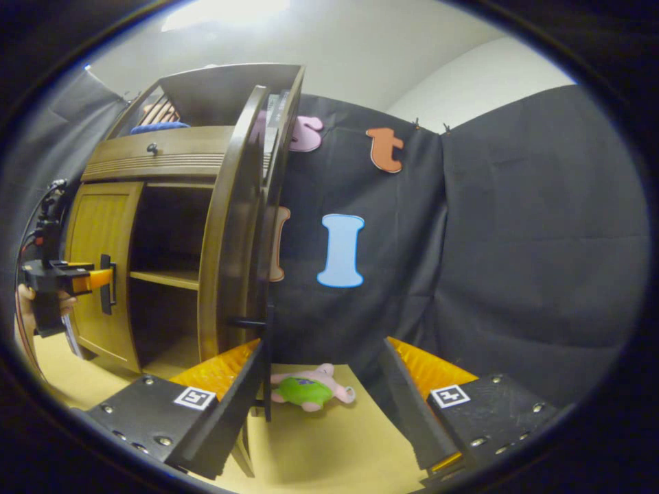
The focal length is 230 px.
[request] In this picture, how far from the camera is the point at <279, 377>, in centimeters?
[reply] 52.6 cm
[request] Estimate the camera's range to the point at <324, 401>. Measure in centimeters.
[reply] 43.2 cm
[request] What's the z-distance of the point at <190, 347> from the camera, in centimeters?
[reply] 54.1 cm
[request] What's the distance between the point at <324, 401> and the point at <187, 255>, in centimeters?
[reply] 69.7 cm
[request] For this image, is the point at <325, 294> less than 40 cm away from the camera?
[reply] no
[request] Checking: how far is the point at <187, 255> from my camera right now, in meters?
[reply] 0.680 m
